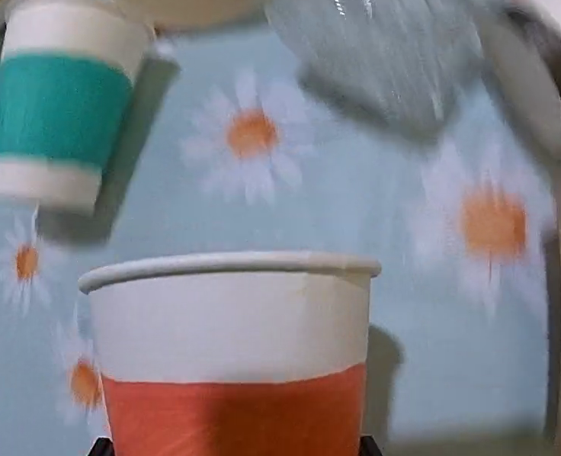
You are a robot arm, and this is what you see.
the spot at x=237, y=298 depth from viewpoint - 7.8 cm
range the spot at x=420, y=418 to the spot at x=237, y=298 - 10.8 cm
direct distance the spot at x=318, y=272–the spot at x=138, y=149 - 15.7 cm
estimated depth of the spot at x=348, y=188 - 18.1 cm
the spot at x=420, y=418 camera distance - 15.1 cm
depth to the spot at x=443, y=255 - 16.5 cm
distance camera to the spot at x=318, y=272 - 8.4 cm
